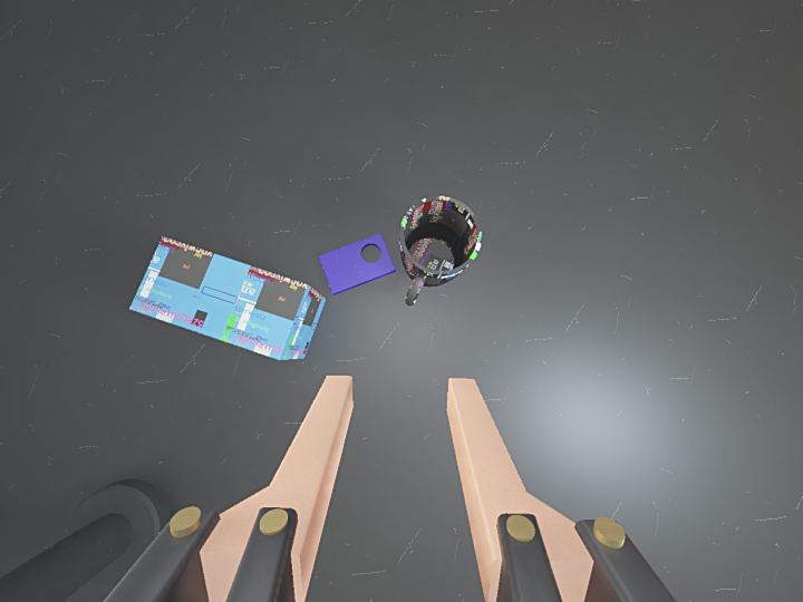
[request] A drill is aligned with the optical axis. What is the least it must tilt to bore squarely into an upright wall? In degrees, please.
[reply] 81
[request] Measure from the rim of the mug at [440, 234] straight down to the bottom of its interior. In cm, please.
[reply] 9.0
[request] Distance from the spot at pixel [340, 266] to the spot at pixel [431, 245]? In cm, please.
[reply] 10.6
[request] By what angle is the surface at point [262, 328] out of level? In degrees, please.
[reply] 0
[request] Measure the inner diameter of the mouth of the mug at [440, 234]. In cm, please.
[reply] 6.6
